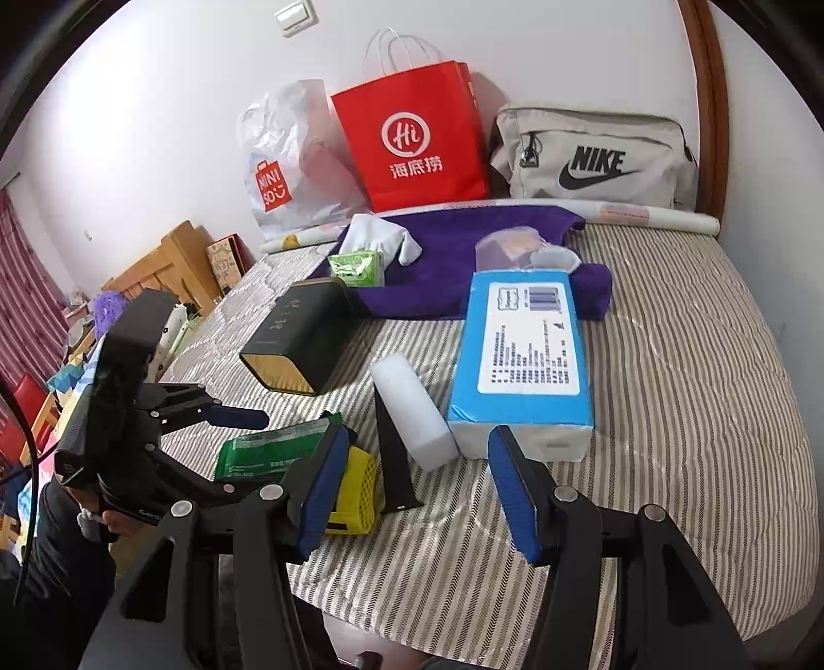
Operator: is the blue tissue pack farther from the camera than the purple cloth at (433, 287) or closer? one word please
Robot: Closer.
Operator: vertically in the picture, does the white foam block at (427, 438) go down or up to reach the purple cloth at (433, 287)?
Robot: Up.
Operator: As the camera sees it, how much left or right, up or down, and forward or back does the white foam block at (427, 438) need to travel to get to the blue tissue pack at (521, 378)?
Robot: 0.059 m right / 0.037 m up / 0.001 m back.
